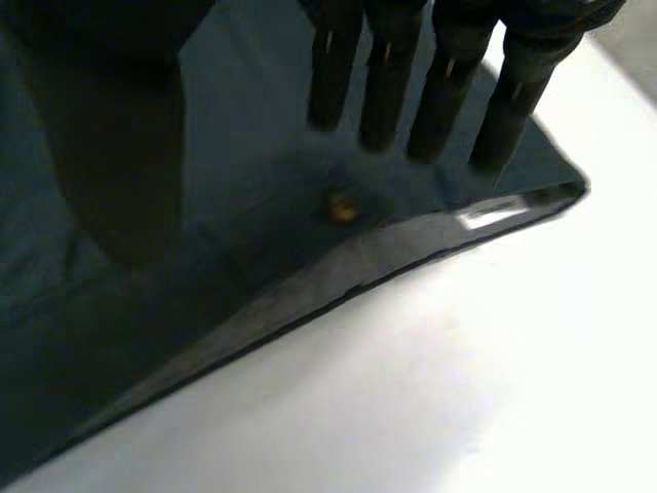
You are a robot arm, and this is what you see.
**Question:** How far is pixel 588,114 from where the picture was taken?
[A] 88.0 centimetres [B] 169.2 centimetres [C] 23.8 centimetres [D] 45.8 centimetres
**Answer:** D

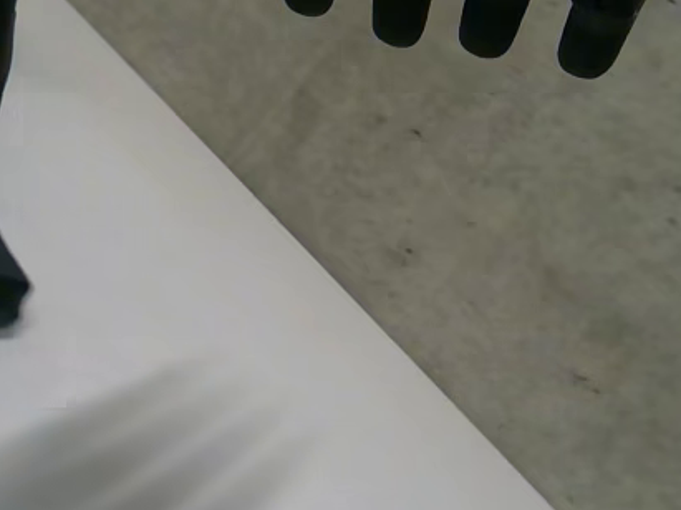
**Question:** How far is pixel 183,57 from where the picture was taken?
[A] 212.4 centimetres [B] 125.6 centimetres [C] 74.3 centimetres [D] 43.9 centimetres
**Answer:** C

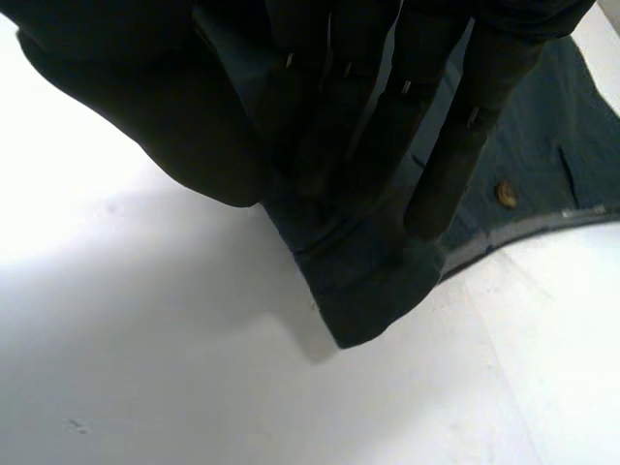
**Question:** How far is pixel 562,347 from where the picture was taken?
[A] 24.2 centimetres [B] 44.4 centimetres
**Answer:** A

